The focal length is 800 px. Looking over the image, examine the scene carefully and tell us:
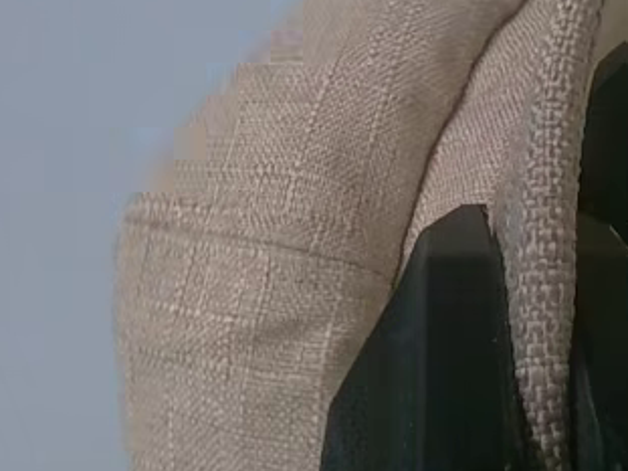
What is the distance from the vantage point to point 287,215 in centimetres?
11.3

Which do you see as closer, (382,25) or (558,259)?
(558,259)

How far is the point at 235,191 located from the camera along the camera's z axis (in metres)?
0.119

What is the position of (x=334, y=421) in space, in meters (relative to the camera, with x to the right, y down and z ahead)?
(0.002, 0.014, 0.064)

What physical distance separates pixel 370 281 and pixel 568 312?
46mm

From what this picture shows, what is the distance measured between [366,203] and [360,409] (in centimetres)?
5.5

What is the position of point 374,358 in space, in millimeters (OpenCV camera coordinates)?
(5, 10, 66)

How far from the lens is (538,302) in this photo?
6.7 cm

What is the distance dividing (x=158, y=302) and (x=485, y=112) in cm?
5.6

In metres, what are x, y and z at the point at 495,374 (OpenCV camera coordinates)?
(0.014, 0.011, 0.061)

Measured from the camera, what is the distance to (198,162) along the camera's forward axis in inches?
4.95

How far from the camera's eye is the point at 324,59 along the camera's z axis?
0.416 feet

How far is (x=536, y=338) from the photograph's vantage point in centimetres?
6.6

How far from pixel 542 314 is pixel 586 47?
26mm

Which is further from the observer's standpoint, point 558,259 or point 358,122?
point 358,122

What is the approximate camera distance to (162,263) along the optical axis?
0.121 meters

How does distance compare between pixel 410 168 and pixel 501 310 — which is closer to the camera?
pixel 501 310

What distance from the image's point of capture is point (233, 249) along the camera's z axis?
0.375 ft

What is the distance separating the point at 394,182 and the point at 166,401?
4.5 centimetres

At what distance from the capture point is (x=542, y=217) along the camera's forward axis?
0.227 ft
